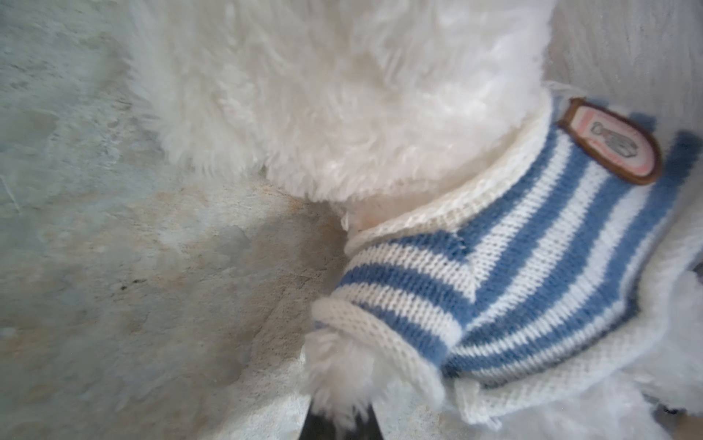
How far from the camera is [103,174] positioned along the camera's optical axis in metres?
0.102

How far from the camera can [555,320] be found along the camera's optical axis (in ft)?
0.248

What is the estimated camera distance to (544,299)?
0.074m

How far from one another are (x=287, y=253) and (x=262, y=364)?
0.171 feet

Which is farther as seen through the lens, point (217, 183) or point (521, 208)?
point (217, 183)

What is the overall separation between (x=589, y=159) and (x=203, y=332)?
158 millimetres

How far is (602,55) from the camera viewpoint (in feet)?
0.827

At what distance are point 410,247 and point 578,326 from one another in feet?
0.188

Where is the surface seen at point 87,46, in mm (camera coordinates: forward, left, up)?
(102, 104, 73)

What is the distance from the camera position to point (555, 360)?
7.9 cm

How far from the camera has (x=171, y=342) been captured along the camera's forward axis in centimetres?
10.8

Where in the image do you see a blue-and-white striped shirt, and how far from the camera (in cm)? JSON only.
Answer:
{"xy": [533, 248], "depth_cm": 7.2}

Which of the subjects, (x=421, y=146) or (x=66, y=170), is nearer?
(x=421, y=146)

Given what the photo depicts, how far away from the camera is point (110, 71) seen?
0.104 metres

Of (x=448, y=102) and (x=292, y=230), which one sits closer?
(x=448, y=102)

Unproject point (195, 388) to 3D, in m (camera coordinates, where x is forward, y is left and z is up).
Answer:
(0.111, 0.065, -0.065)

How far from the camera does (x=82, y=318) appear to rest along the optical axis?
0.321ft

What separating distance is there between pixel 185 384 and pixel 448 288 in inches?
4.64
